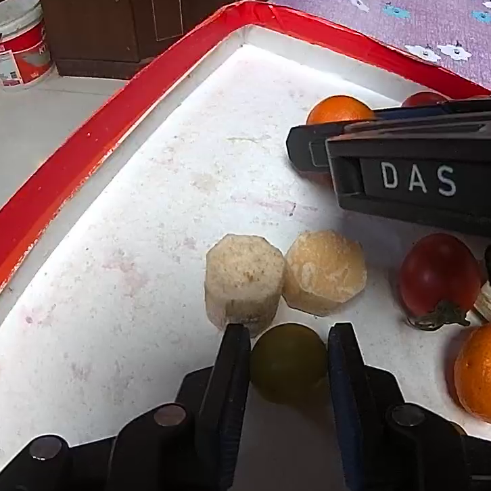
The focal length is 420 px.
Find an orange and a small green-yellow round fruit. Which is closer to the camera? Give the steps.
Orange: pixel (340, 107), depth ≈ 16.0 cm
Small green-yellow round fruit: pixel (287, 364), depth ≈ 11.4 cm
Depths: 11.4 < 16.0
Answer: small green-yellow round fruit
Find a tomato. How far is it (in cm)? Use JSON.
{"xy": [441, 272], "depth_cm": 13.0}
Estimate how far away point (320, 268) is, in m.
0.133
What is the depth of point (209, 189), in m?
0.171
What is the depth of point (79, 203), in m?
0.152
